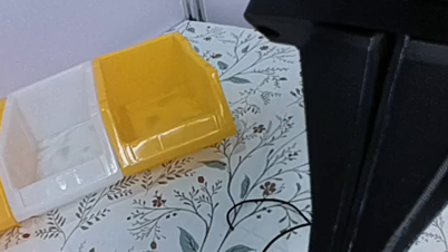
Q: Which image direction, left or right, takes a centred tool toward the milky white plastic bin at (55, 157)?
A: left
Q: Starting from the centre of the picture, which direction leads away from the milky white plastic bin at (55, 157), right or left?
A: right
